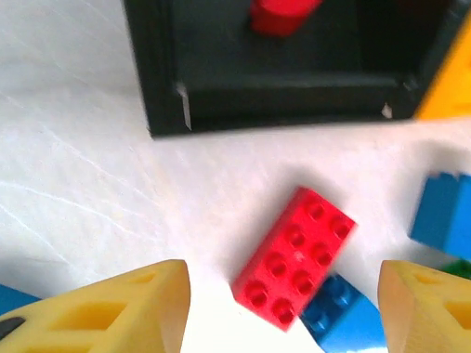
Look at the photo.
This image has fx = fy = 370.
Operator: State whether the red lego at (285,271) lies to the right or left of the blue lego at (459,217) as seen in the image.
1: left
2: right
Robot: 1
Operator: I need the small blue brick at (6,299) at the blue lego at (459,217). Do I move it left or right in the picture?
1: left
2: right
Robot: 2
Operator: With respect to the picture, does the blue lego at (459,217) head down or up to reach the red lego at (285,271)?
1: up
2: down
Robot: 2
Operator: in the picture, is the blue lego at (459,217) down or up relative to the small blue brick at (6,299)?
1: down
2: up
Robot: 2
